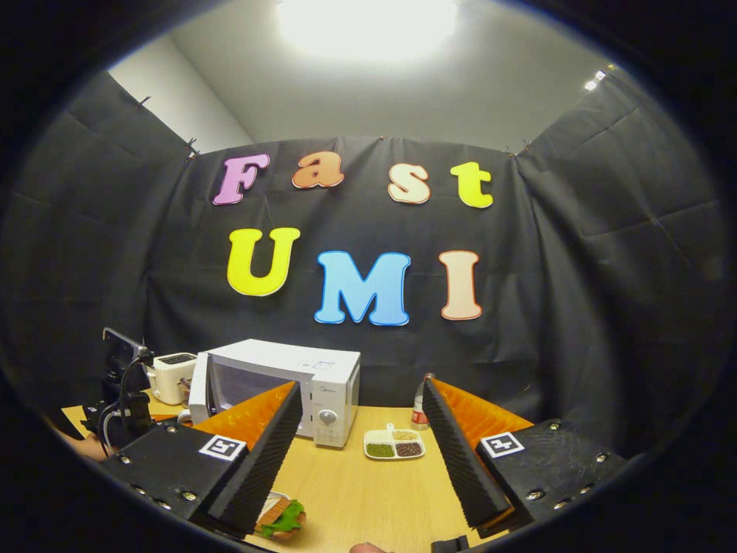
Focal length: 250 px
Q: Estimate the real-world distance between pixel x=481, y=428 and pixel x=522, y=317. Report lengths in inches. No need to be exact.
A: Roughly 37 inches.
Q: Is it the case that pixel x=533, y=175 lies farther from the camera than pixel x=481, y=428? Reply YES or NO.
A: YES
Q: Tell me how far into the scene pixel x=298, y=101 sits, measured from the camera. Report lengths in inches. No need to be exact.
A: Roughly 68 inches.
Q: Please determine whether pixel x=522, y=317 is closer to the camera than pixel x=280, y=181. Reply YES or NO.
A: YES
